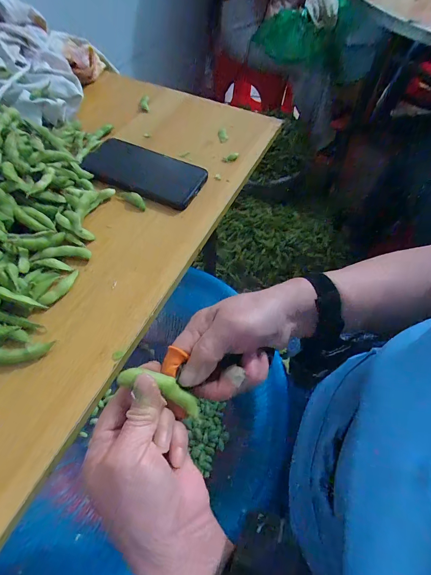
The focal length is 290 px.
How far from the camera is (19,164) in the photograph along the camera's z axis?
1.076 ft

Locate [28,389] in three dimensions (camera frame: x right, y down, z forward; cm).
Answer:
(-16.4, 8.9, 25.5)

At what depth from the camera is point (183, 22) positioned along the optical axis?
386mm

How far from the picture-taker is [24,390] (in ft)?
0.834

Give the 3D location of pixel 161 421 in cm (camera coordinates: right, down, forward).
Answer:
(-3.9, 9.6, 21.0)

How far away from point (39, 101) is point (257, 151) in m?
0.331

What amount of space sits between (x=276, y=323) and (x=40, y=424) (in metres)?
0.216

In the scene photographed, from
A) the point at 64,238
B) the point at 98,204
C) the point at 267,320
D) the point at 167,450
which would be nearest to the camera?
the point at 167,450

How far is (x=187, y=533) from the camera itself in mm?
173

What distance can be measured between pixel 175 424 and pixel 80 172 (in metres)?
0.339

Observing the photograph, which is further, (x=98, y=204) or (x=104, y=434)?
(x=98, y=204)

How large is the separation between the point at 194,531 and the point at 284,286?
7.48 inches

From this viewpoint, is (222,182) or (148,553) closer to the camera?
(148,553)

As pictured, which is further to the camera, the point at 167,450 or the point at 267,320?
the point at 267,320

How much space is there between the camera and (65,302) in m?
0.300

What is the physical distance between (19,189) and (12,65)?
0.274 metres

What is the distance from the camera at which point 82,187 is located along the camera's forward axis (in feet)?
1.257

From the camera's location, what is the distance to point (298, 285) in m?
0.272

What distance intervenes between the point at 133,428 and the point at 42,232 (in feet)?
0.803

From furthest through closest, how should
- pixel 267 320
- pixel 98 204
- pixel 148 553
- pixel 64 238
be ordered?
pixel 98 204, pixel 64 238, pixel 267 320, pixel 148 553

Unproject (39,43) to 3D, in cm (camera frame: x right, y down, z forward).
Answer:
(-28.4, -39.3, 46.9)

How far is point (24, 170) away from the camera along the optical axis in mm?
331

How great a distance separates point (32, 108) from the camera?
421 millimetres
